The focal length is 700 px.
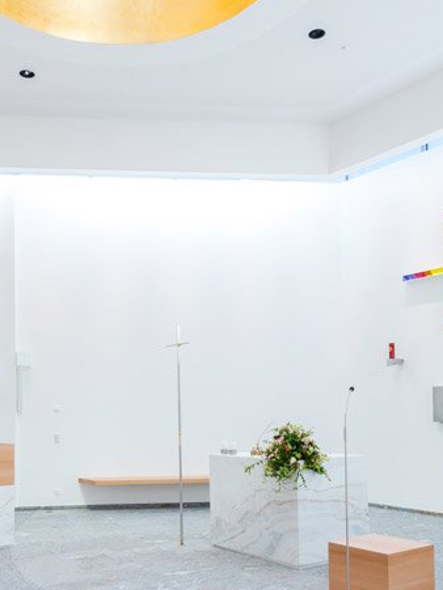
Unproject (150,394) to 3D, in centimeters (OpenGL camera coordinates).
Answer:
(-79, -111, -759)

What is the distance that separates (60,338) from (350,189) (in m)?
3.61

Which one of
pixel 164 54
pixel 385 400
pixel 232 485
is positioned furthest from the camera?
pixel 385 400

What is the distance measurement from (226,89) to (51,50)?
66.3 inches

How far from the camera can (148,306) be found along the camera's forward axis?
7751 millimetres

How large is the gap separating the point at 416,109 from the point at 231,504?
4033 millimetres

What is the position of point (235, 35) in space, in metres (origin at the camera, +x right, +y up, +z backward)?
(0.09, 2.04, -5.98)

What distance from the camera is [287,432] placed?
4.83 m

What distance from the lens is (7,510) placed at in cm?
530

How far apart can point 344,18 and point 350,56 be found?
2.05 feet

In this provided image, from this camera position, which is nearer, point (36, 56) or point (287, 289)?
point (36, 56)

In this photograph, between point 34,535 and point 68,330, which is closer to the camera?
point 34,535

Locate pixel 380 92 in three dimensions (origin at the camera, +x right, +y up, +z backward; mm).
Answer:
(1490, 1874, -7057)

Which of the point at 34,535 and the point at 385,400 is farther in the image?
the point at 385,400

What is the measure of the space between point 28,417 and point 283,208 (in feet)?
12.0

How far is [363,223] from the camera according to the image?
794cm

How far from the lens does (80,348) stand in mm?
7509

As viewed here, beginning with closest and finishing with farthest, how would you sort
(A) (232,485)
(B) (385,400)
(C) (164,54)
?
(A) (232,485) < (C) (164,54) < (B) (385,400)

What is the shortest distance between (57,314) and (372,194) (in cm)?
364

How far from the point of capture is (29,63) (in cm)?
622

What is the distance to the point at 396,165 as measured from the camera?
7616 millimetres

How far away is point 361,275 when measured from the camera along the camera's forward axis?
7866mm

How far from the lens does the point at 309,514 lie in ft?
15.5
